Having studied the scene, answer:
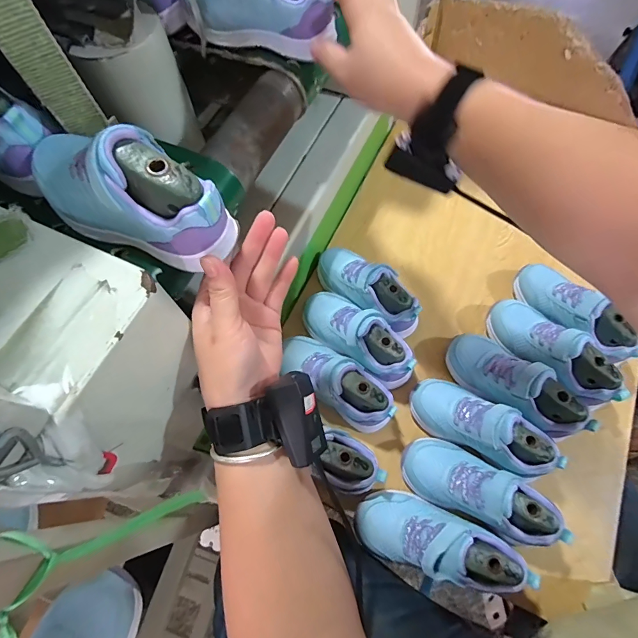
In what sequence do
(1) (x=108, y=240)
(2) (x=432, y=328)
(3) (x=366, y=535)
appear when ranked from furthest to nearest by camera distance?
(2) (x=432, y=328)
(3) (x=366, y=535)
(1) (x=108, y=240)

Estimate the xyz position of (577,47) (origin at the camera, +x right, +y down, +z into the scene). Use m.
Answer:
(0.449, -0.471, 0.656)

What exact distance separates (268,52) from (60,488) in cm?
44.7

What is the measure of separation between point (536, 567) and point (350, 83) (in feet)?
1.738

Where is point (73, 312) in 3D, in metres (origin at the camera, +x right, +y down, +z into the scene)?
(-0.156, -0.004, 0.240)

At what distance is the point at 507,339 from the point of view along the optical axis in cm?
50.5

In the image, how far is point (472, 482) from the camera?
0.405 m

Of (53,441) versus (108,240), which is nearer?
(53,441)

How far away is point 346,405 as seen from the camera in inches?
17.55

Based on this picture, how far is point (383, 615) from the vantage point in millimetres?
367

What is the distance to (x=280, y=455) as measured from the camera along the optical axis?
12.12 inches

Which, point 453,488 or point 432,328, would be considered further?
point 432,328

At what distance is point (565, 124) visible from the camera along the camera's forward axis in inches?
9.81

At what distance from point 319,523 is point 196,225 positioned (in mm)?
254

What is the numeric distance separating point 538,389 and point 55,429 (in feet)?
1.483

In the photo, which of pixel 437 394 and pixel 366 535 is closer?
pixel 366 535

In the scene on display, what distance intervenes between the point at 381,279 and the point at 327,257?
0.101m

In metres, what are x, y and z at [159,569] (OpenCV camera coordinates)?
(-0.150, 0.236, 0.355)

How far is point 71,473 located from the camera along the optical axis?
21.5 cm

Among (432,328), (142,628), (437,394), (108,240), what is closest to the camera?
(108,240)

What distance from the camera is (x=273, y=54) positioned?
41.5cm

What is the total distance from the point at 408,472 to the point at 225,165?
390mm

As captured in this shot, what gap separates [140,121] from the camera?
0.399m
